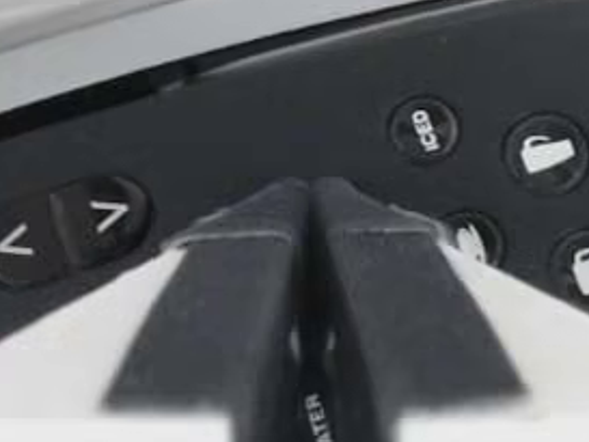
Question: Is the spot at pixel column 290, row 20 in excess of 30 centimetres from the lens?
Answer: no

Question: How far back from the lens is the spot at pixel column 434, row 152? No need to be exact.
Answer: 16 centimetres.

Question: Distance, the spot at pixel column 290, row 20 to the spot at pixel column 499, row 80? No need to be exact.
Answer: Approximately 3 centimetres.

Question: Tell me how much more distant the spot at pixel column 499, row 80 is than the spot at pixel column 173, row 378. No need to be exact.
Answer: Something like 9 centimetres.

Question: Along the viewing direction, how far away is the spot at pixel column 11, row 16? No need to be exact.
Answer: It's roughly 18 centimetres from the lens.

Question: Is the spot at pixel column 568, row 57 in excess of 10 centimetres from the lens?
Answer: yes

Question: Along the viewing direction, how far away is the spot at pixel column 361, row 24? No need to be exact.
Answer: Approximately 17 centimetres.

